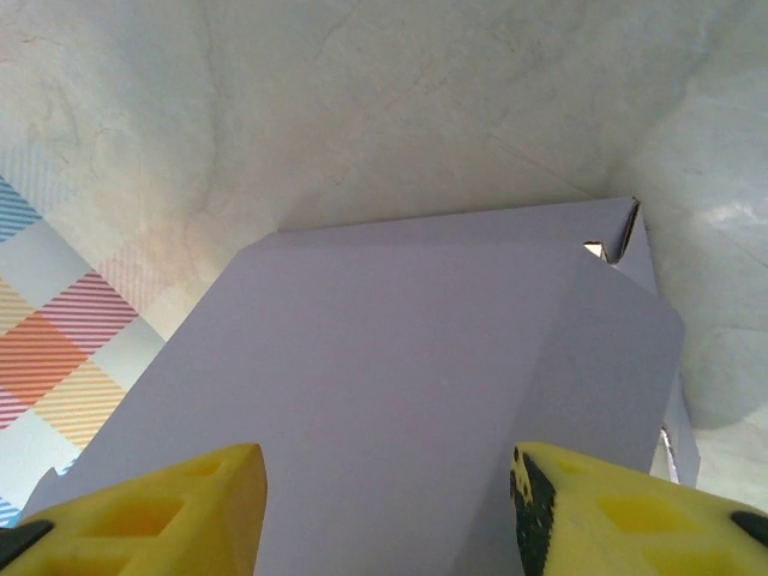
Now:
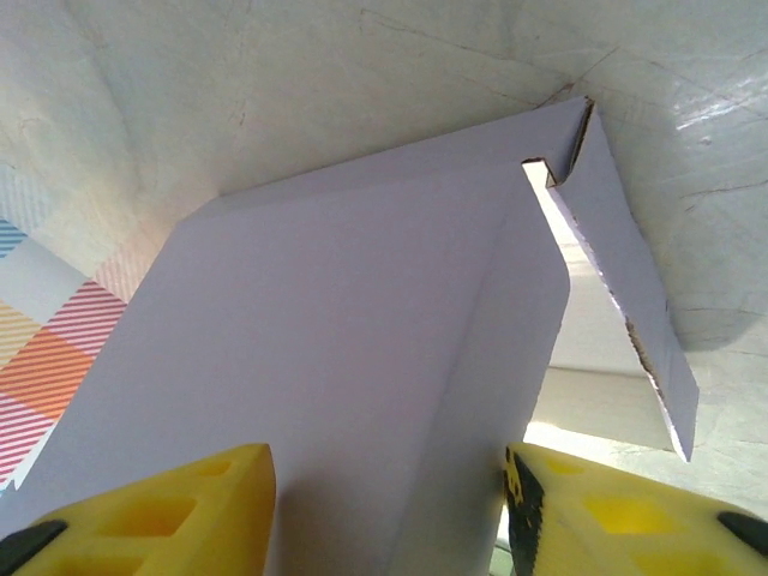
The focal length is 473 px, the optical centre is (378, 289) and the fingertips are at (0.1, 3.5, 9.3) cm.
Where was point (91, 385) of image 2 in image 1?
[139, 394]
